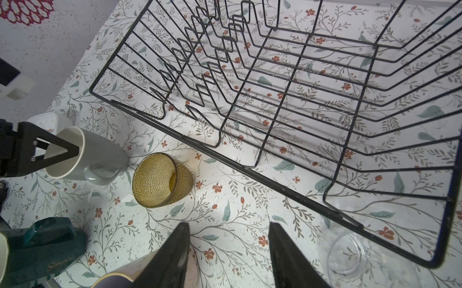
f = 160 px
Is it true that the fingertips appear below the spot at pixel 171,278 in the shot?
no
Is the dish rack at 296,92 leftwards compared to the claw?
no
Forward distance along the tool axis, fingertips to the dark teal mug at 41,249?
9 cm
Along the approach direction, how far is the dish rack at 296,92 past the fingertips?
25 cm
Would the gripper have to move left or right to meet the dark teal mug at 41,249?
left
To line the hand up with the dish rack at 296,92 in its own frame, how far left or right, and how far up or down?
12 cm right and 3 cm up
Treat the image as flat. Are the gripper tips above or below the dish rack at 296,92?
below
